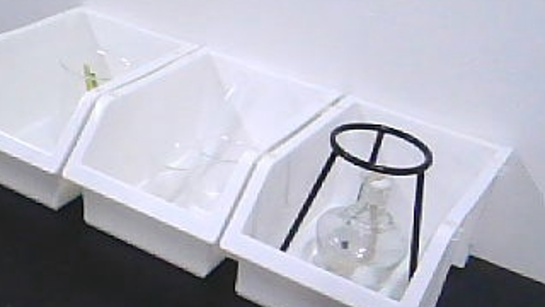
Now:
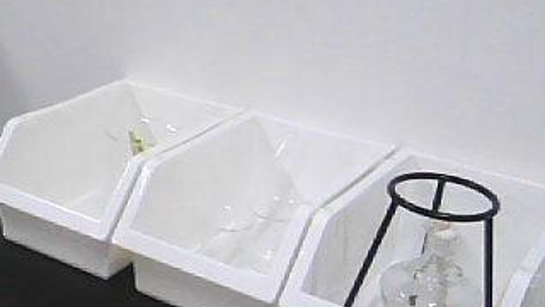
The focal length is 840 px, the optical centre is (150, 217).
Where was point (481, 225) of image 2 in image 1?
[413, 179]
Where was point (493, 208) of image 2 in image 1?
[425, 162]
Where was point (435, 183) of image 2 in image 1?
[374, 134]
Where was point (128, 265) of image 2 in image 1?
[77, 197]
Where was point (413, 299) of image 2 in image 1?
[345, 244]
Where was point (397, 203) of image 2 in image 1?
[337, 153]
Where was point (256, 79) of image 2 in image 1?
[211, 17]
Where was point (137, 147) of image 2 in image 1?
[91, 81]
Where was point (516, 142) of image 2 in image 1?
[455, 97]
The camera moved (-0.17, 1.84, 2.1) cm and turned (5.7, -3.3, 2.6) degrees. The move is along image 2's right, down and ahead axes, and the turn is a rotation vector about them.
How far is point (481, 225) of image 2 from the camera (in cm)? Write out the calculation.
In image 1: (413, 179)
Lens distortion: small
Without the rotation = (413, 179) rotated by (-5.7, 3.3, -2.6) degrees = (467, 249)
Shift in y = 249 − 225 = 24 px
Pixels from centre = 249 − 217 = 32 px
Depth = (focal length × move down − pixels from centre × move ahead) ÷ shift = (840 × 1.84 − 32 × 2.1) ÷ 24 = (1545.6 − 67.2) ÷ 24 = 1478.4 ÷ 24 = 61.6 cm
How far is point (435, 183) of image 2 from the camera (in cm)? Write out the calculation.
In image 1: (374, 134)
Lens distortion: small
Without the rotation = (374, 134) rotated by (-5.7, 3.3, -2.6) degrees = (423, 206)
Shift in y = 206 − 183 = 23 px
Pixels from centre = 206 − 217 = -11 px
Depth = (focal length × move down − pixels from centre × move ahead) ÷ shift = (840 × 1.84 − (-11) × 2.1) ÷ 23 = (1545.6 − (-23.1)) ÷ 23 = 1568.7 ÷ 23 = 68.2 cm
